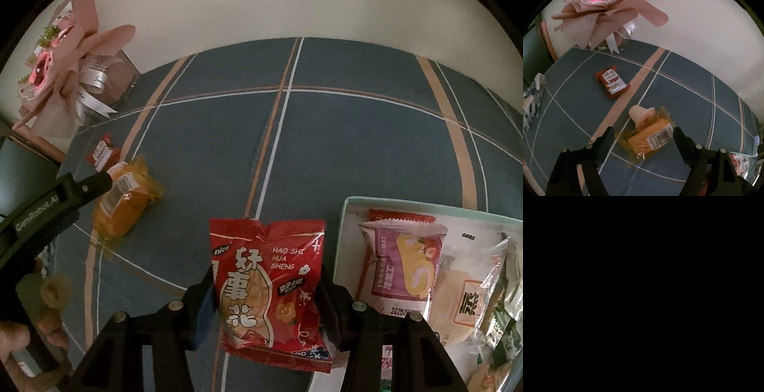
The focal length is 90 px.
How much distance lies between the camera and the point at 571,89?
0.193 m

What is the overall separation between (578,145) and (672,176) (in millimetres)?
194

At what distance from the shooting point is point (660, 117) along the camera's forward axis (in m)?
0.157

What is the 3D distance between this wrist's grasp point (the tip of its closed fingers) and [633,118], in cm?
3.4

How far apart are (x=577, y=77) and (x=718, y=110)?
16.82 inches

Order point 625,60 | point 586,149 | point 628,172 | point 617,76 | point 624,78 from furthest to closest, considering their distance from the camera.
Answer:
point 625,60 → point 624,78 → point 617,76 → point 628,172 → point 586,149

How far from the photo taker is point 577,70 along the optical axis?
0.742 feet

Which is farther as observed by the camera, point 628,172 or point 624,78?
point 624,78

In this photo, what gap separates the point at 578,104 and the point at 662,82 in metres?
0.212

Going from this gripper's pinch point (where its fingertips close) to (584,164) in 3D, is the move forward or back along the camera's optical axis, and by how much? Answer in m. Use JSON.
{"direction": "back", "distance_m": 0.082}

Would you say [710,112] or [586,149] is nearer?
[586,149]

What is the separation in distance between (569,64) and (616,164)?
13.79 inches

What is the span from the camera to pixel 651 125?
142mm

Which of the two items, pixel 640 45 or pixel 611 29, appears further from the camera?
pixel 640 45

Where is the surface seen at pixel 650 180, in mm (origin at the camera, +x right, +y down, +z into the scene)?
(14, 140, 126)

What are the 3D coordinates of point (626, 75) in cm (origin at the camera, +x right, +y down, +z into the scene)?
(-4.1, -6.8, 22.7)

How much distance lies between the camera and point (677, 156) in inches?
5.96

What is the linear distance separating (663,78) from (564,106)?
0.268m

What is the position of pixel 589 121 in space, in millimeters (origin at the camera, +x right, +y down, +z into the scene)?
(-109, 38, 164)

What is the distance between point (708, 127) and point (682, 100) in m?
0.099

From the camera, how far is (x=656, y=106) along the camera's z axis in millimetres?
195

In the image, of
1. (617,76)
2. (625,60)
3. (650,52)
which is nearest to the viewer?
(617,76)

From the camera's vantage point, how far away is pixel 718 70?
0.265m

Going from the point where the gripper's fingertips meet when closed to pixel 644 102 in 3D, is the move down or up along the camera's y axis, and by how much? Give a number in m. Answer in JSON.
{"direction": "up", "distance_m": 0.035}

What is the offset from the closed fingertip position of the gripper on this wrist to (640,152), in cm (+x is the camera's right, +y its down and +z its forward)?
(-0.3, 3.5, -1.1)

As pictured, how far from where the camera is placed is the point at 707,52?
0.797ft

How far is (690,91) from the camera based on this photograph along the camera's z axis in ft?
0.744
